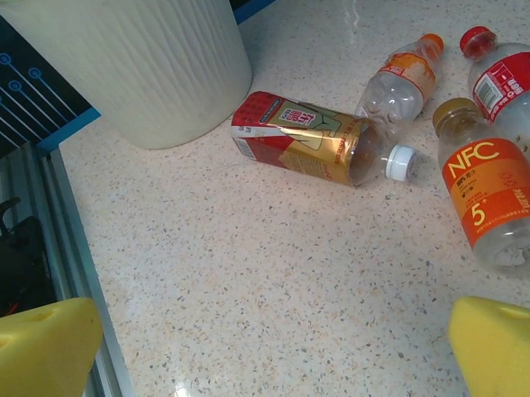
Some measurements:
Closer to the jaws, the bright orange label at x=496, y=189 or is it the red label at x=522, y=72? Tell me briefly.
Looks like the bright orange label.
The orange cap at x=434, y=37 closer than 90 centimetres to the fingertips?
yes
